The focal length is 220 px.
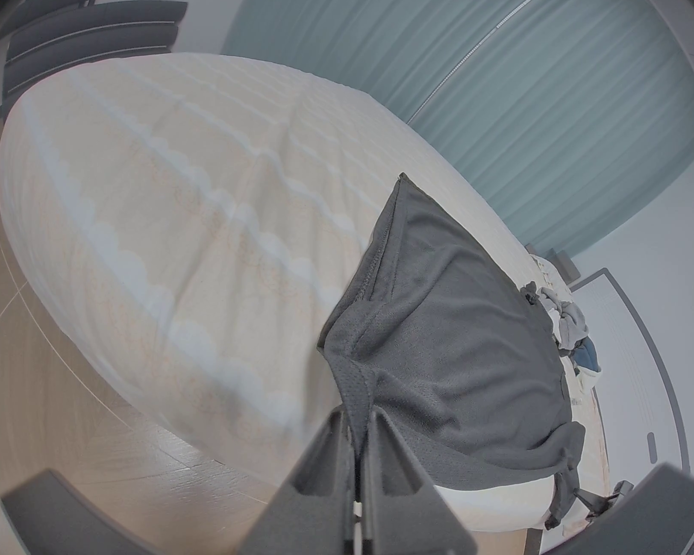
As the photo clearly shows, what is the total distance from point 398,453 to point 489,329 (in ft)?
0.780

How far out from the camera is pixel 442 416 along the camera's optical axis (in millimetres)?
127

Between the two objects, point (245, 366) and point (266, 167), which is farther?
point (266, 167)

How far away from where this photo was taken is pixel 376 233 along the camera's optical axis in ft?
0.710

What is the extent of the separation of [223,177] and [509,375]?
34.6cm

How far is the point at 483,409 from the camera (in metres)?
0.157

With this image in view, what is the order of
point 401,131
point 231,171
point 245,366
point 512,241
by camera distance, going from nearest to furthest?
point 245,366 → point 231,171 → point 401,131 → point 512,241

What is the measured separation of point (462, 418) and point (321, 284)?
0.500ft

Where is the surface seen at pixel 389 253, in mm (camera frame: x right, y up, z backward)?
(39, 23, -204)

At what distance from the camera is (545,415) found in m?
0.206

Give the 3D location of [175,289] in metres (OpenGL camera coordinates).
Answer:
(-0.087, -0.005, -0.096)

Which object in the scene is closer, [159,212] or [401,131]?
[159,212]

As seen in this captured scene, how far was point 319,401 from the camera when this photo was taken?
0.350 ft

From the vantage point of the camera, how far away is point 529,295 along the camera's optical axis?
44.8 cm

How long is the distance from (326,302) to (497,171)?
173.7cm

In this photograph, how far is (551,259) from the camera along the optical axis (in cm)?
144.4

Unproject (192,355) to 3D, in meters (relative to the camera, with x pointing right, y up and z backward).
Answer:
(-0.074, -0.036, -0.089)

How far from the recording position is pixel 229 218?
0.441ft

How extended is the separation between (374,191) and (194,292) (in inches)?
9.56

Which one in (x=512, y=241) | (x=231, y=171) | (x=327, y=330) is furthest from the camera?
(x=512, y=241)

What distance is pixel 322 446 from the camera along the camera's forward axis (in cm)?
5.7

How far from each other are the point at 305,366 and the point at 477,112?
1745mm
